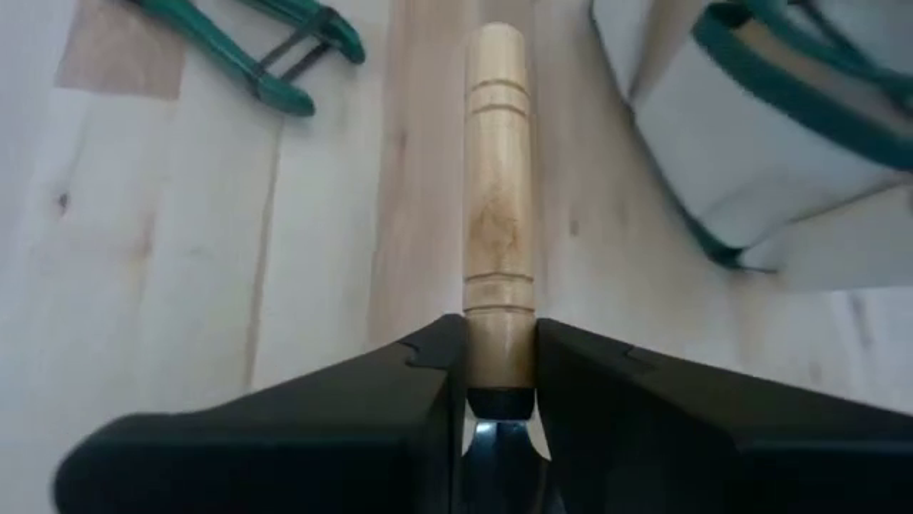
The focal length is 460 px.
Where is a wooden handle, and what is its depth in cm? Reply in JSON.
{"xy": [500, 306], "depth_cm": 10.0}
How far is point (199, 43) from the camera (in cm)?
20.0
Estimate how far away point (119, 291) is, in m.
0.175
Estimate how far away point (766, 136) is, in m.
0.160
